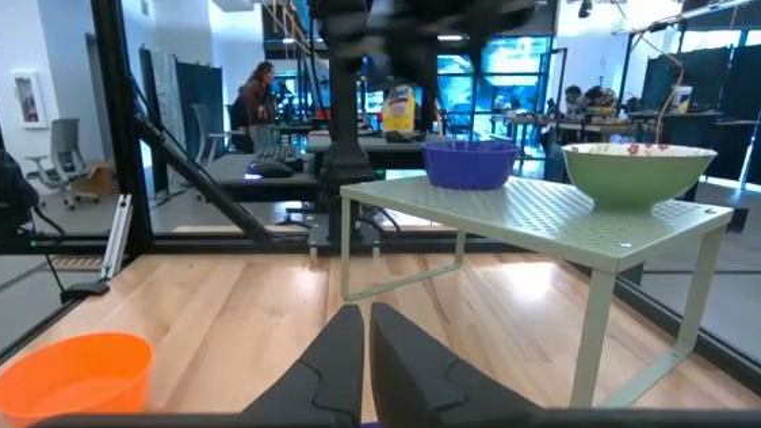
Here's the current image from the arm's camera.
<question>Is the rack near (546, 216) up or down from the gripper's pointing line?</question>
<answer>down</answer>
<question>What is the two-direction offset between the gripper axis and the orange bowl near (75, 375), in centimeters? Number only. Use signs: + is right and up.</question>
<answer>(-24.2, -19.6)</answer>
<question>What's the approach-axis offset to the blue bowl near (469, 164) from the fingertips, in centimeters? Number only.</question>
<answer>41.5</answer>
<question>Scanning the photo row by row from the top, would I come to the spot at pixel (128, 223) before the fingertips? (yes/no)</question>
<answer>Yes.</answer>
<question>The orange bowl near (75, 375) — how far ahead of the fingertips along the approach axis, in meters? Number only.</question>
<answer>0.237</answer>
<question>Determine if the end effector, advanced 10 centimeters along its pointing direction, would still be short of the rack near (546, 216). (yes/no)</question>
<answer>Yes.</answer>
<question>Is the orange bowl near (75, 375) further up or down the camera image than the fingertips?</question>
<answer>Down.</answer>
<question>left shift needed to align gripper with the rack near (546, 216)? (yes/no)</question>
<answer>No.</answer>
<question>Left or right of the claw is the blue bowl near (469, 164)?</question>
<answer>right</answer>
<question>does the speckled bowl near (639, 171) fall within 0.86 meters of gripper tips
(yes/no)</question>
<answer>Yes.</answer>
